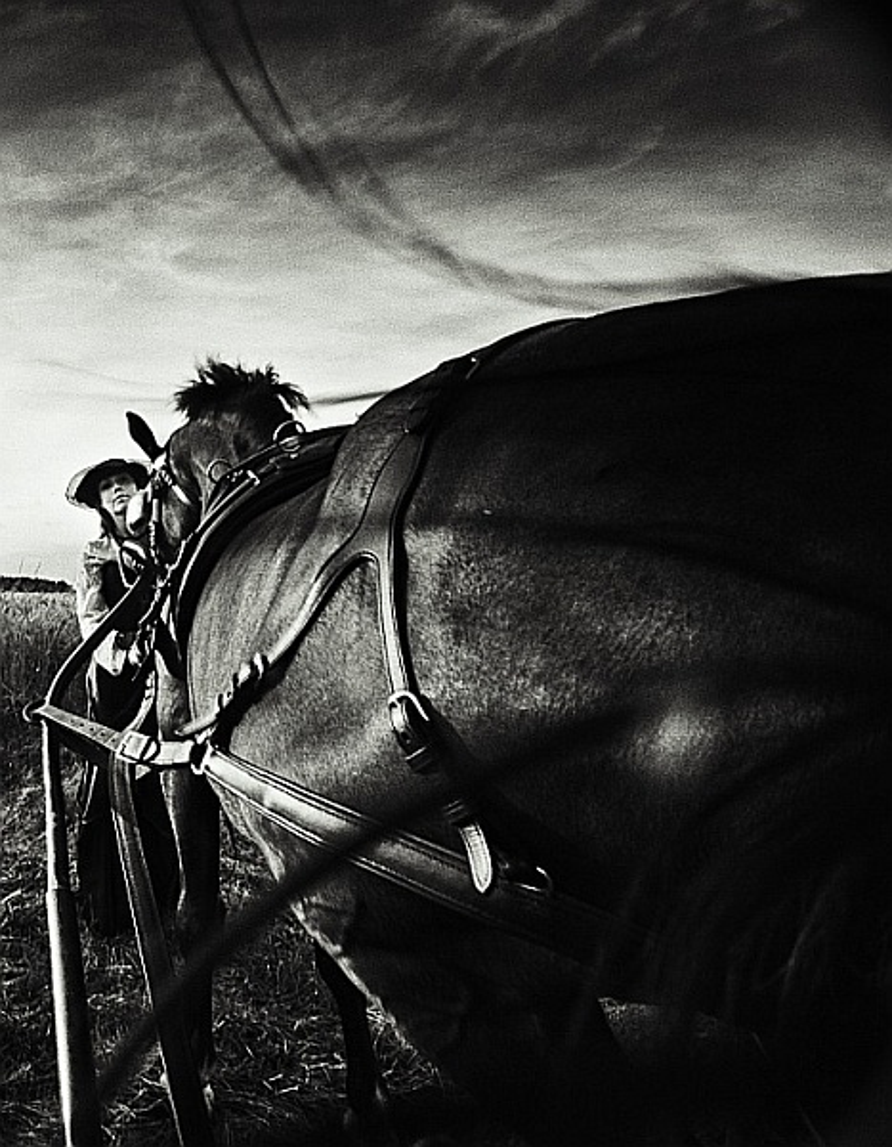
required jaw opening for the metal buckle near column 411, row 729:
4 cm
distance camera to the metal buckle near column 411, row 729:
197 cm
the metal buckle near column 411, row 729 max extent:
9 cm
